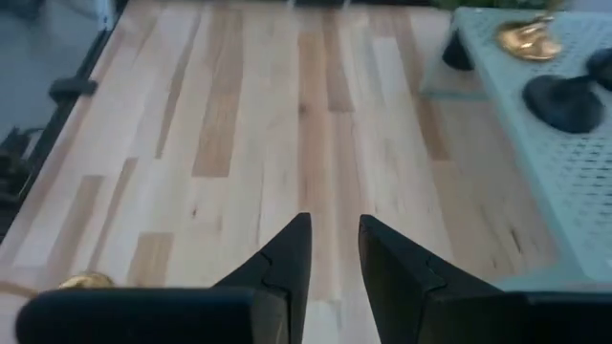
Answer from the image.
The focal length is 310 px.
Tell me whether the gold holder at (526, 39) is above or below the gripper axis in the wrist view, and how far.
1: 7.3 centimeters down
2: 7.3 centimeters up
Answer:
2
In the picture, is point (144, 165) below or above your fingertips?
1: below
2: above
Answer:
2
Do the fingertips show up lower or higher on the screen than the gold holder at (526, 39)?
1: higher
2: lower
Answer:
2
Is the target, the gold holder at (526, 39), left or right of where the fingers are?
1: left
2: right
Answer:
2
